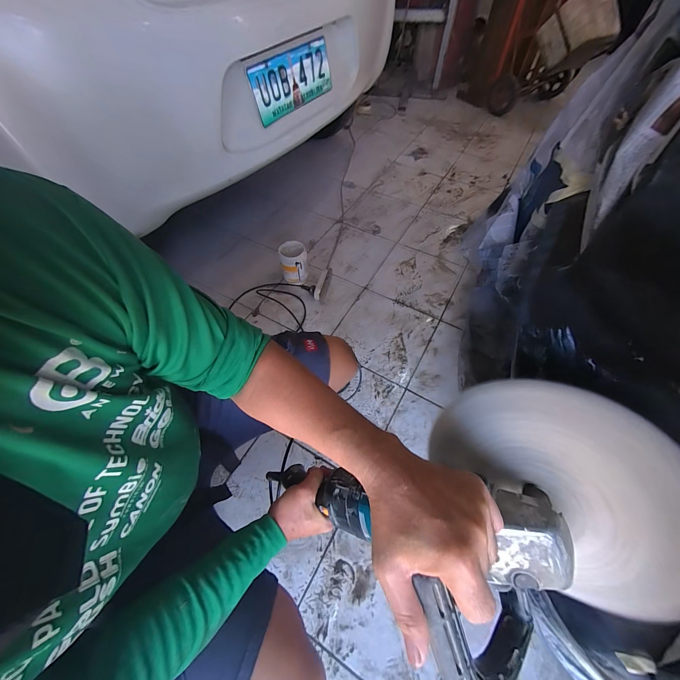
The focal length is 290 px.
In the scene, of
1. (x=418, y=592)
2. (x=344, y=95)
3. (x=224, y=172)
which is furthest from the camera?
(x=344, y=95)

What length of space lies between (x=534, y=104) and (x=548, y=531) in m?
2.510

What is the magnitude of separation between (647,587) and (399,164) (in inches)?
67.72

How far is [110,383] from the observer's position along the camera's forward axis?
0.707 ft

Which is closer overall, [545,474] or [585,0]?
[545,474]

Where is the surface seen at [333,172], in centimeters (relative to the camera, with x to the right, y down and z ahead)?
(-3.5, -85.0, 144.7)

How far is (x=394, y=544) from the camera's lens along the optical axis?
0.226m

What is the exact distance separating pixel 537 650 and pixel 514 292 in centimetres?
70.5

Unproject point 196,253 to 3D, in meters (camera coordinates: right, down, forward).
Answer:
(-0.572, -0.345, 1.141)

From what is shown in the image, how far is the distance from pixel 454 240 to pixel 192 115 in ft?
3.274

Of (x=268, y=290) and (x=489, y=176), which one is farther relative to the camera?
(x=489, y=176)

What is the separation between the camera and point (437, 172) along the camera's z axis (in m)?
1.473

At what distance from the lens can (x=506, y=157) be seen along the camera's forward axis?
150.4cm

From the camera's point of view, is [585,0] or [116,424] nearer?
[116,424]

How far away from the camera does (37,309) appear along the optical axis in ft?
0.538

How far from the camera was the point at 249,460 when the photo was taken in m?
0.759

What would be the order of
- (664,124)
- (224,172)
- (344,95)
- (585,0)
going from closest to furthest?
(664,124), (224,172), (344,95), (585,0)

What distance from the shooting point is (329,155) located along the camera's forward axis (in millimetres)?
1535

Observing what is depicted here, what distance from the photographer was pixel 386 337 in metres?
0.963

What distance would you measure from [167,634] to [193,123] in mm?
947

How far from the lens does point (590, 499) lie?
27.6 centimetres

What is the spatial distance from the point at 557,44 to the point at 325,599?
8.485ft

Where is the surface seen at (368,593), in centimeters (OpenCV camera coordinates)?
(6.2, 54.7, 61.7)
